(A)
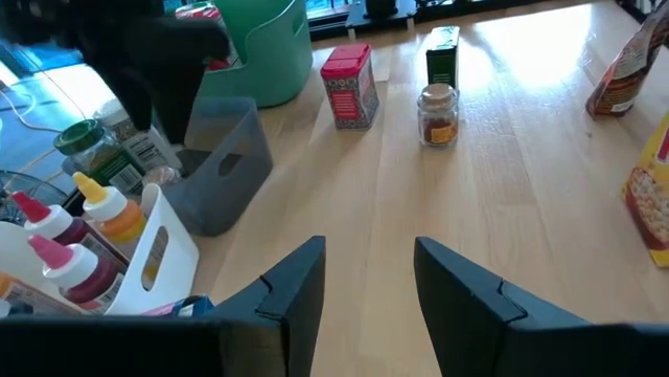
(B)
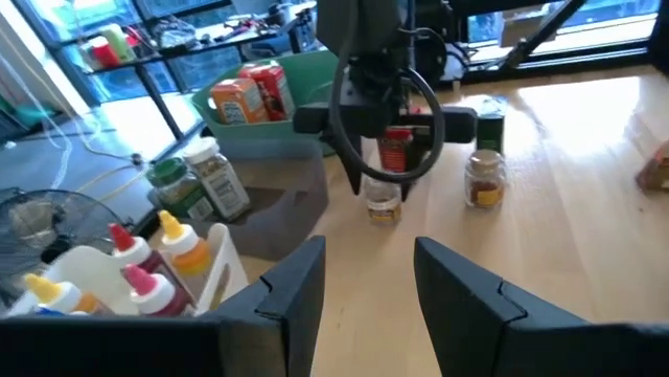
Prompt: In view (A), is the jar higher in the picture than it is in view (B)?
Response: Yes.

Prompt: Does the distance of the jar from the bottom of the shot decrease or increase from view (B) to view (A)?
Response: Increase.

